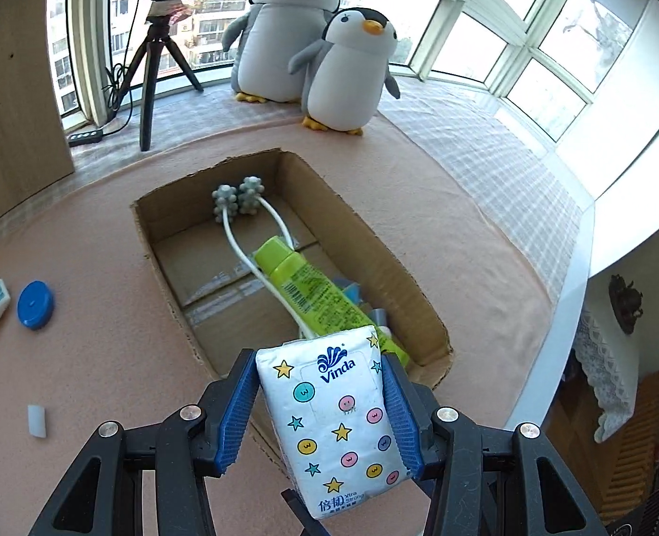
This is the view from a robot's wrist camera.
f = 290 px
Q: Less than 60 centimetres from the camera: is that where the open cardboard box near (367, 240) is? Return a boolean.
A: True
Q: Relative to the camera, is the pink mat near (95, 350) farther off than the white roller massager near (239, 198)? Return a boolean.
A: False
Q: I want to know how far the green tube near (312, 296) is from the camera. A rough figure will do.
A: The scene depth at the green tube near (312, 296) is 22 centimetres.
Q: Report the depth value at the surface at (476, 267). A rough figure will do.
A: The distance between the lens and the surface at (476, 267) is 36 centimetres.
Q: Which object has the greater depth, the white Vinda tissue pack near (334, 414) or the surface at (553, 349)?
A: Checking the white Vinda tissue pack near (334, 414) against the surface at (553, 349), the farther from the camera turns out to be the surface at (553, 349).
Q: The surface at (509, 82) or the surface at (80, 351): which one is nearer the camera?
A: Of the two, the surface at (509, 82) and the surface at (80, 351), the one nearest the camera is the surface at (80, 351).
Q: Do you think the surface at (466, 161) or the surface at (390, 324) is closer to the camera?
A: Looking at the surface at (466, 161) and the surface at (390, 324), the camera sits closer to the surface at (390, 324).
